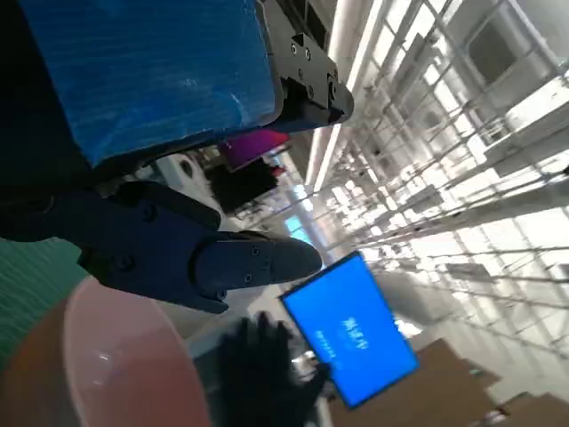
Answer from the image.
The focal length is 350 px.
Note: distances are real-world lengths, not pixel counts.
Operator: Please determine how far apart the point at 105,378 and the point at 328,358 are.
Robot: 104.0 cm or so.
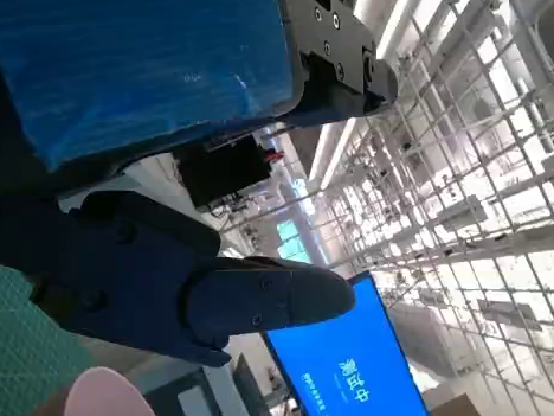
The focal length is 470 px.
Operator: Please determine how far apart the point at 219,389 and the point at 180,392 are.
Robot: 9.2 cm or so.
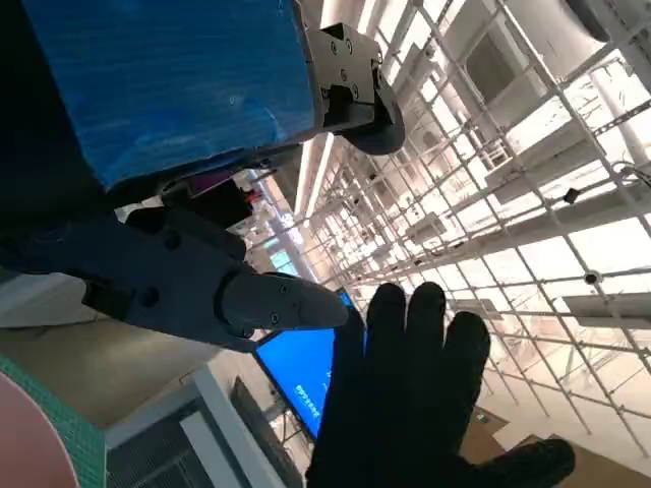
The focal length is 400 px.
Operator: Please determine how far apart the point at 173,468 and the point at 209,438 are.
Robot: 11.2 cm or so.
